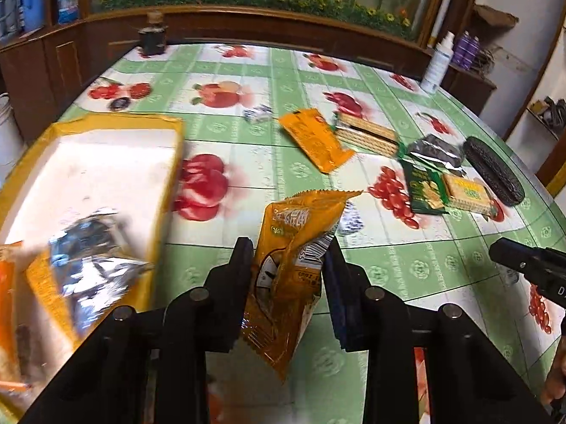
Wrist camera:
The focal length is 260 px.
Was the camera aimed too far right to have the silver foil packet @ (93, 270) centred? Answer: Yes.
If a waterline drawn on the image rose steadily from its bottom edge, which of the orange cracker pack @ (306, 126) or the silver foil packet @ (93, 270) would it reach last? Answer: The orange cracker pack.
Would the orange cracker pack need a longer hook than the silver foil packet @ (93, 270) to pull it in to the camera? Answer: Yes.
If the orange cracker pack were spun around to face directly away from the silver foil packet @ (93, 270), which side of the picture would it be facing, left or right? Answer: Right.
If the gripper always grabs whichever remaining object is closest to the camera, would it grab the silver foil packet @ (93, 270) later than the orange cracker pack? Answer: No.
